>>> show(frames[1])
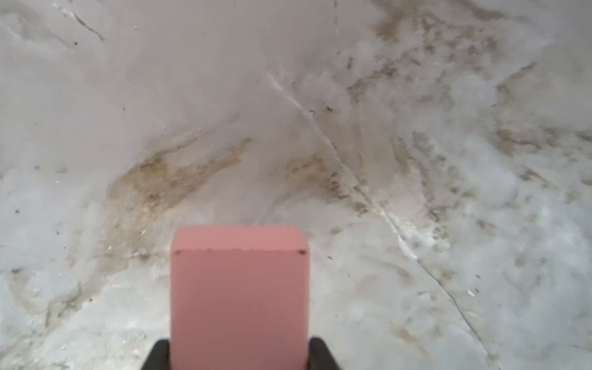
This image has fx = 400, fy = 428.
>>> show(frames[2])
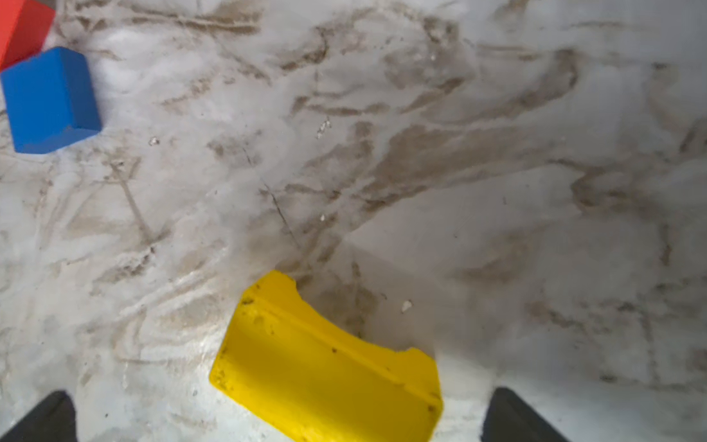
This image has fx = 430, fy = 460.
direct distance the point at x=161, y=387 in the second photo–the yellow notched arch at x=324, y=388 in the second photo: 8 cm
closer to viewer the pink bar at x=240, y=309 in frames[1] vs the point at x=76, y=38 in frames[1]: the pink bar at x=240, y=309 in frames[1]
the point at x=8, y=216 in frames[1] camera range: 14 cm
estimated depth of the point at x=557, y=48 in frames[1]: 17 cm
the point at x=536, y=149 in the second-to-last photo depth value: 17 cm
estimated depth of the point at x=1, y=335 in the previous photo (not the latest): 14 cm
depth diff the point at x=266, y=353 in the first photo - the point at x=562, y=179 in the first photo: -8 cm
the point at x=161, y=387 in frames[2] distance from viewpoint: 16 cm
